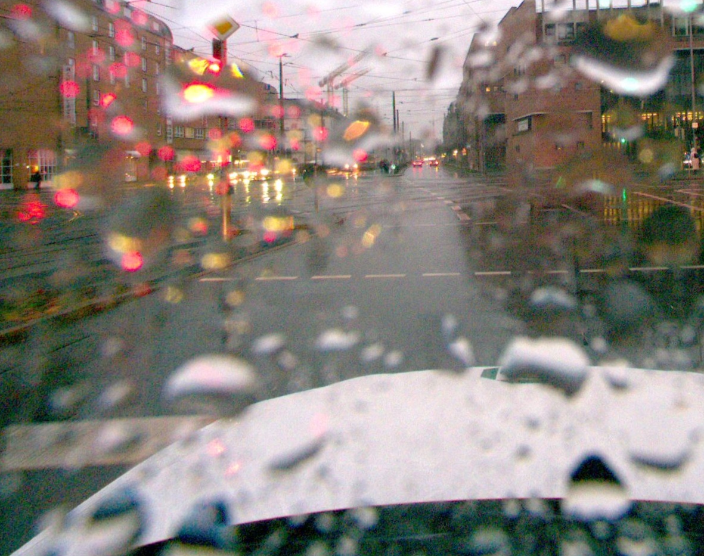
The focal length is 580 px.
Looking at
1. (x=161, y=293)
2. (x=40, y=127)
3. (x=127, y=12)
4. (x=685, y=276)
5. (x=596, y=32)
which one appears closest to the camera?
(x=161, y=293)

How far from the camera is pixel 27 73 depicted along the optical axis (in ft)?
202

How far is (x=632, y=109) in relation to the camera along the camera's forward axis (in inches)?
2207

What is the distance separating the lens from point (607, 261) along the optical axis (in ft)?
24.4

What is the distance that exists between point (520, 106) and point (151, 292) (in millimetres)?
67316

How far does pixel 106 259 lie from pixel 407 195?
47.2 meters

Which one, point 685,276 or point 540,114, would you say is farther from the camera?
point 540,114

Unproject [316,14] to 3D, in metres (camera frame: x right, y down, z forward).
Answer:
(-0.74, -4.76, 10.66)

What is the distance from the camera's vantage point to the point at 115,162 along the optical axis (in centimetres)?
7830

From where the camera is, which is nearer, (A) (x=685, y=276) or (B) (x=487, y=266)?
(B) (x=487, y=266)

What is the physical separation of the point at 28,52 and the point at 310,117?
6089 cm

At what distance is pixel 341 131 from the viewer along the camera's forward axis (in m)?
11.2

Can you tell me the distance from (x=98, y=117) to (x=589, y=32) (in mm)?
56179

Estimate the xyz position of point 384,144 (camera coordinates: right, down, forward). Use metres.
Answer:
(2.91, -12.63, 57.09)

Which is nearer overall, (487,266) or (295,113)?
(487,266)

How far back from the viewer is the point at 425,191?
189 feet

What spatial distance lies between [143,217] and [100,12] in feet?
40.4

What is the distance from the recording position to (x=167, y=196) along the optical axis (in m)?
11.1

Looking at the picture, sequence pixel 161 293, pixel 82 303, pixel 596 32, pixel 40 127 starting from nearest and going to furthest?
pixel 82 303
pixel 161 293
pixel 596 32
pixel 40 127

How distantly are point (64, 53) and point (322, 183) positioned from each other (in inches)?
2428

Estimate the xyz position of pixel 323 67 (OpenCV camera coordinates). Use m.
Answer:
(-0.59, -3.83, 10.83)

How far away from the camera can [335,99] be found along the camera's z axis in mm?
11075

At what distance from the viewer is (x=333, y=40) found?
35.1ft
